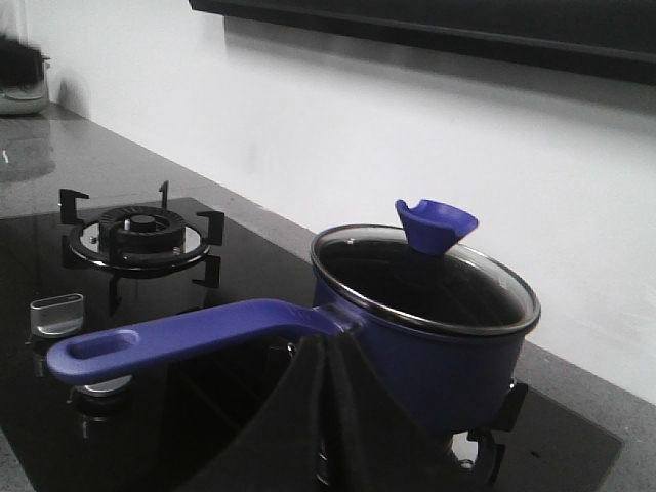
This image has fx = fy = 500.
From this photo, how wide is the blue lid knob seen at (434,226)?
2.0 inches

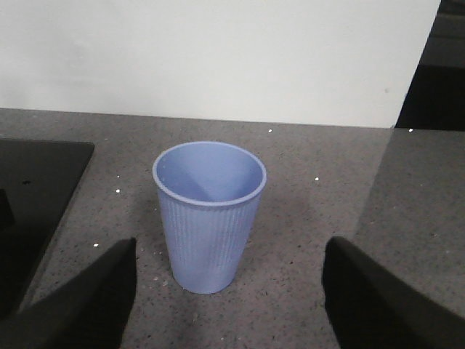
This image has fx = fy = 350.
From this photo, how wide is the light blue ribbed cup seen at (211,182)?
2.7 inches

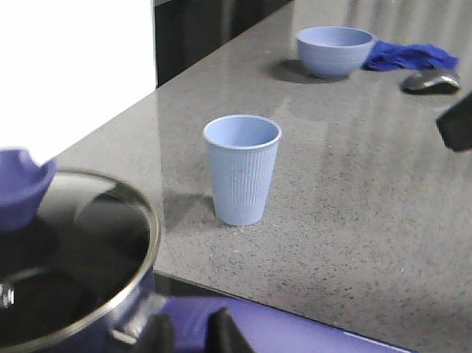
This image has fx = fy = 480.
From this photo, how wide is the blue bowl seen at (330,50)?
5.1 inches

